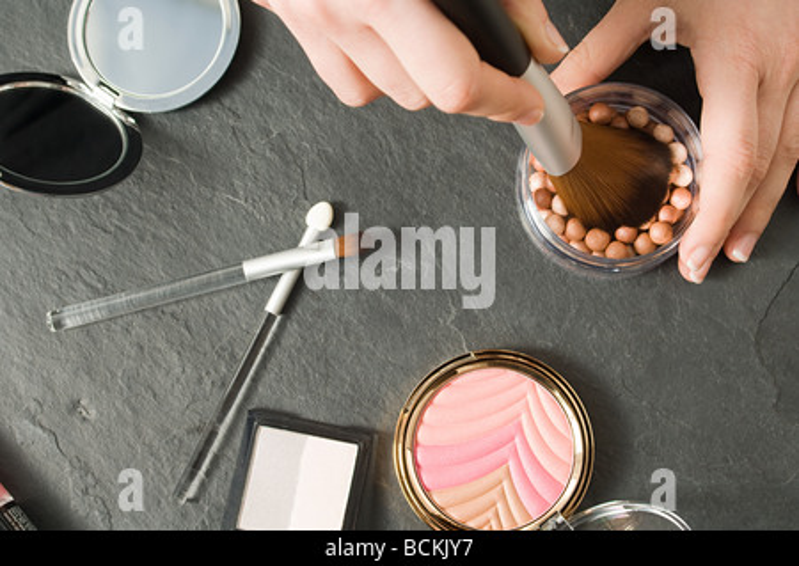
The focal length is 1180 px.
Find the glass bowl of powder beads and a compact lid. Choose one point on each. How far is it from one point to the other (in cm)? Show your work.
Glass bowl of powder beads: at (624, 238), depth ≈ 45.2 cm
Compact lid: at (620, 518), depth ≈ 44.2 cm
Difference in the image plane ≈ 10.6 cm
Depth difference = 45.2 - 44.2 = 1.0 cm
Distance = √(difference in the image plane² + depth difference²) = √(10.6² + 1.0²) = 10.6 cm
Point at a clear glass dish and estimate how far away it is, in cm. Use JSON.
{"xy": [622, 105], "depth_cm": 45.9}
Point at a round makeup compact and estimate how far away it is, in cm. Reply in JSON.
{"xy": [501, 449], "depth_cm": 46.1}
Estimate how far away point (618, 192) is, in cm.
44.3
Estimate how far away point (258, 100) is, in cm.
48.1
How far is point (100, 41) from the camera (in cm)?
48.0
